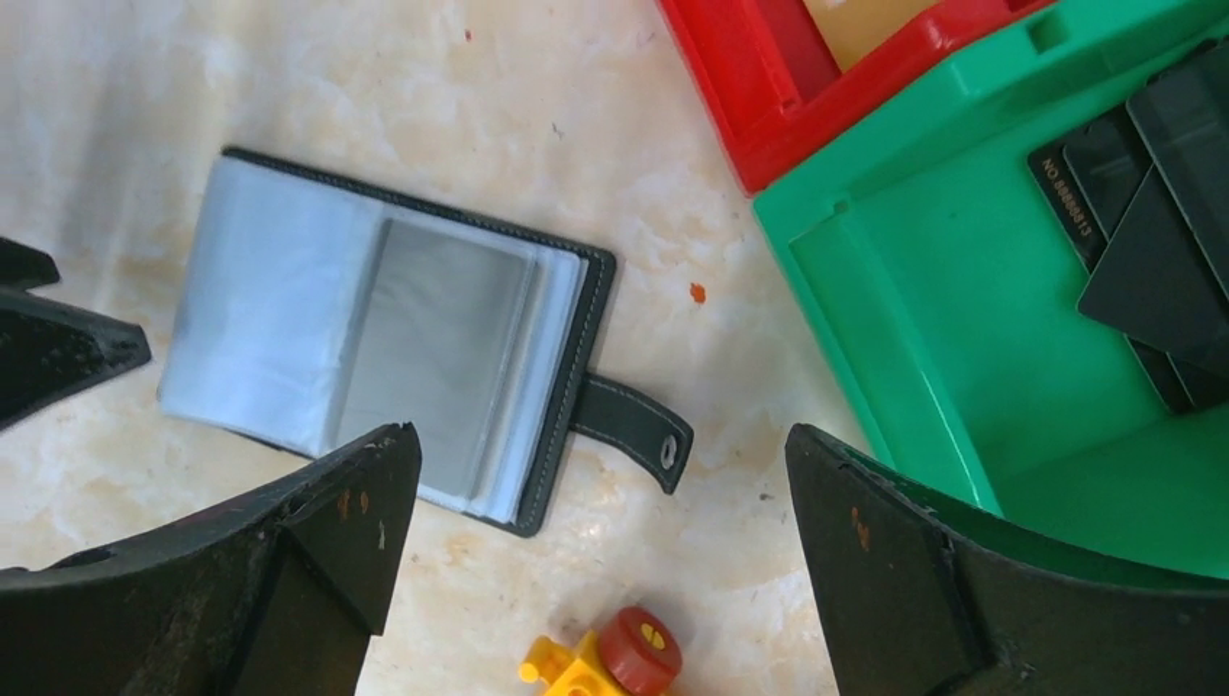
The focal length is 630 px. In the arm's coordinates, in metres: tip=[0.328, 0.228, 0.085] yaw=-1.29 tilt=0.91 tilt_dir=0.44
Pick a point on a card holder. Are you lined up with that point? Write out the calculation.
Card holder: pixel (441, 322)
Spot straight below the gripper: (634, 419)
Offset right in the image ~ -0.068 m
Offset up in the image ~ 0.032 m
Image right, in the arm's axes = (cos(yaw), sin(yaw)) = (cos(-1.29), sin(-1.29)) = (0.277, -0.961)
Image up, in the arm's axes = (-sin(yaw), cos(yaw)) = (0.961, 0.277)
Move = offset right * image right + offset up * image up = -0.068 * (0.277, -0.961) + 0.032 * (0.961, 0.277) = (0.012, 0.074) m
New position = tip + move = (0.328, 0.228) + (0.012, 0.074) = (0.340, 0.302) m
Distance to move = sqrt(0.012**2 + 0.074**2) = 0.075 m
Lined up (within 0.02 m)? 0.075 >= 0.02, so no
